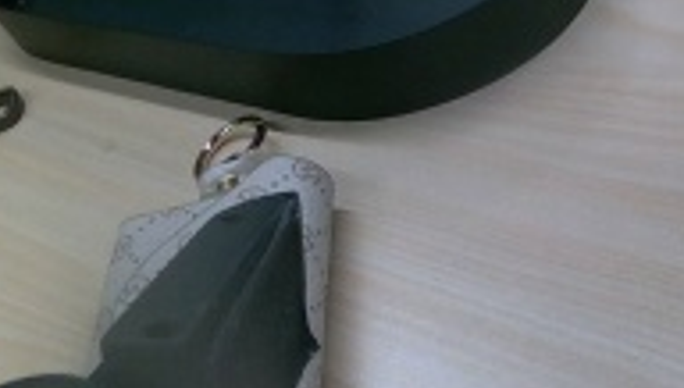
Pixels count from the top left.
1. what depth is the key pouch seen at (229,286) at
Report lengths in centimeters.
8.4 centimeters from the camera.
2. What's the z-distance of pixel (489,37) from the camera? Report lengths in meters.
Looks like 0.234 meters.
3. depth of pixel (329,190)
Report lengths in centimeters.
Pixel (329,190) sits about 22.4 centimeters away.
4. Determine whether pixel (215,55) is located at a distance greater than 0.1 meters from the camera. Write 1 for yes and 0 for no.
1
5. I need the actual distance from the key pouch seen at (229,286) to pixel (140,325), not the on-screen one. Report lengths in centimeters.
Around 1.0 centimeters.
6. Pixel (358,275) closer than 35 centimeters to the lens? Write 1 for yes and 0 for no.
1
